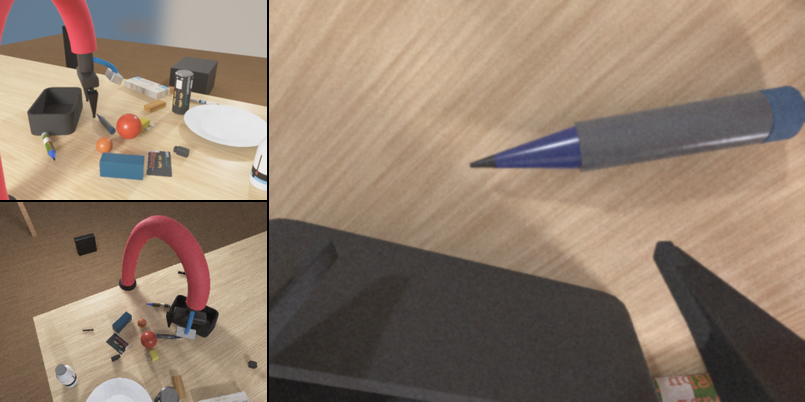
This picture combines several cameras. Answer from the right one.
Lining the jaws up with the marker at pixel (662, 133) requires a translation of 5.5cm to the right and 3.3cm up.
In the gripper's forward direction, the gap from the tips to the marker at pixel (662, 133) measures 1.8cm.
